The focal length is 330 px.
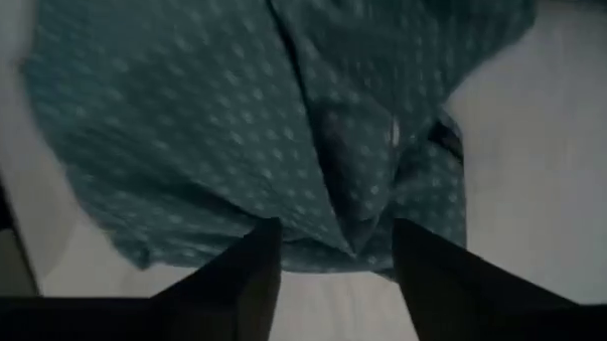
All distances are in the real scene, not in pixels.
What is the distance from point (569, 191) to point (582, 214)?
0.013m

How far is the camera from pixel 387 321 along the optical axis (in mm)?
197

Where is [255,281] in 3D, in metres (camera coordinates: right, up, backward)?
(-0.011, -0.026, -0.075)

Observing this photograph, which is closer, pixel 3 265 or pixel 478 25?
pixel 478 25

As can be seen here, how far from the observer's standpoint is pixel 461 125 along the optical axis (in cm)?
16.1

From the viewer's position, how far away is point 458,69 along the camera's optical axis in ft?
0.467

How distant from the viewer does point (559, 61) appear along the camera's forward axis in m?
0.145

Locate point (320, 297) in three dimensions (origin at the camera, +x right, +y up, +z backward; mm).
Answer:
(11, -80, -205)

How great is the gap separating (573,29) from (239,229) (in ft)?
0.569

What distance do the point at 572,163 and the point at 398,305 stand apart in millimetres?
117

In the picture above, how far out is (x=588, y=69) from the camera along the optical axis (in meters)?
0.142

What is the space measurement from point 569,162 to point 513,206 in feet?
0.102

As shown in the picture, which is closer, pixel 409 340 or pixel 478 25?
pixel 478 25

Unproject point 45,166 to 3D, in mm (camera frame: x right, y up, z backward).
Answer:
(-192, 3, -242)

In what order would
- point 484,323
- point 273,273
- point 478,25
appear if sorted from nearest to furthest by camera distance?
point 484,323 → point 273,273 → point 478,25

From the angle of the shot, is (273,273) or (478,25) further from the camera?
(478,25)

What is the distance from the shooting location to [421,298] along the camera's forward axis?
0.086m

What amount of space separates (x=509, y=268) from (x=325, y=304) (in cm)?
10.7

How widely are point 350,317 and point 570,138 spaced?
0.500ft

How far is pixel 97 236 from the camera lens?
0.793 ft

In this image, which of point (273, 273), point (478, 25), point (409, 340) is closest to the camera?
point (273, 273)

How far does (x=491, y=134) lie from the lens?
0.158 meters

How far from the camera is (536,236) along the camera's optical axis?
0.164 metres
